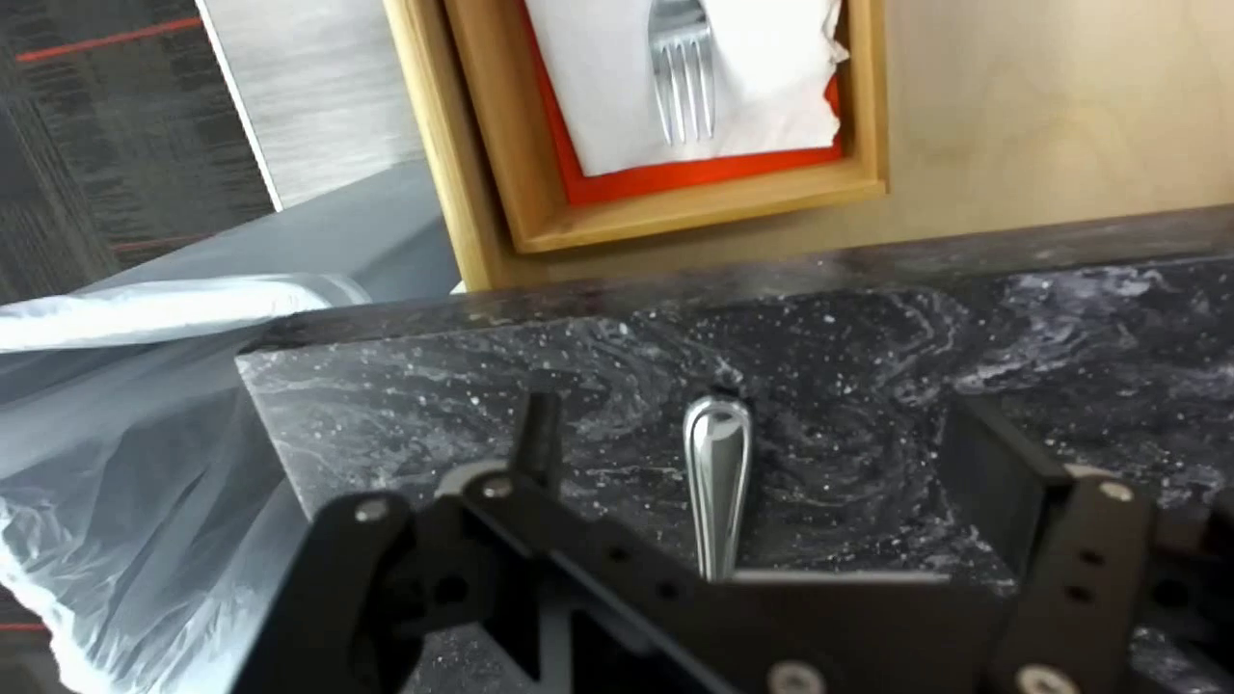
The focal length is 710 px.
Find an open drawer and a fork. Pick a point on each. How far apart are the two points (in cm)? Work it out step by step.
Open drawer: pixel (1041, 116), depth ~ 30.8 cm
Fork: pixel (683, 81), depth ~ 30.4 cm
Gap across the image ~ 15.7 cm
Depth gap = 30.8 - 30.4 = 0.4 cm
Straight-line distance = sqrt(gap across the image**2 + depth gap**2) = sqrt(15.7**2 + 0.4**2) = 15.7 cm
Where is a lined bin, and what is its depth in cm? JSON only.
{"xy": [126, 414], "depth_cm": 64.2}
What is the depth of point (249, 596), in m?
0.64
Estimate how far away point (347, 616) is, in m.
0.09
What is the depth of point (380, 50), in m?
1.03
